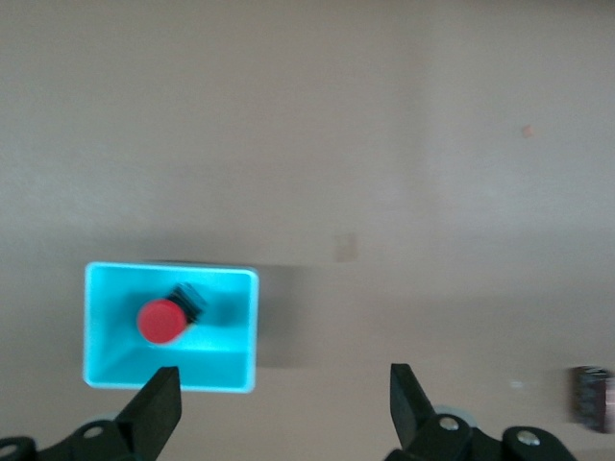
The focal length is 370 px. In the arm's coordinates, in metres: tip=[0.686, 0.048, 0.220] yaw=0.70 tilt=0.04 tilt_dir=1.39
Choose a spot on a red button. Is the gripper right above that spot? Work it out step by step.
Red button: at (160, 321)
Going straight down, the gripper lands at: (295, 280)
Error right in the image ≈ -0.110 m
Error up in the image ≈ -0.016 m
Image right, in the arm's axes = (cos(yaw), sin(yaw)) = (cos(0.70), sin(0.70)) = (0.765, 0.644)
Image up, in the arm's axes = (-sin(yaw), cos(yaw)) = (-0.644, 0.765)
Move = error right × image right + error up × image up = -0.110 × (0.765, 0.644) + (-0.016) × (-0.644, 0.765) = (-0.074, -0.083) m
New position = tip + move = (0.686, 0.048) + (-0.074, -0.083) = (0.612, -0.035) m
Distance to move = √((-0.074)² + (-0.083)²) = 0.111 m
Lined up (within 0.02 m)? 0.111 ≥ 0.02, so no
